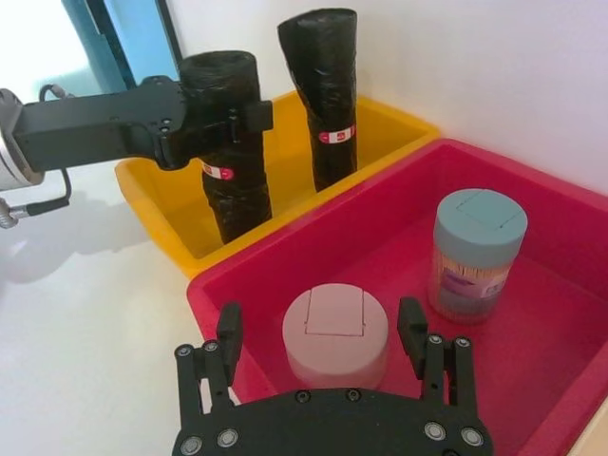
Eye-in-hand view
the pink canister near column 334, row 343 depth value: 0.166 meters.
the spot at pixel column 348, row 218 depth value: 0.274 meters.
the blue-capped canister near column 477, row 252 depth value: 0.203 meters.
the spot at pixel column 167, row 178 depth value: 0.364 meters.
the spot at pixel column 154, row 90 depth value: 0.249 meters.
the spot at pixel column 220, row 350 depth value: 0.147 meters.
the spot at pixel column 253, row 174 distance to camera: 0.281 meters.
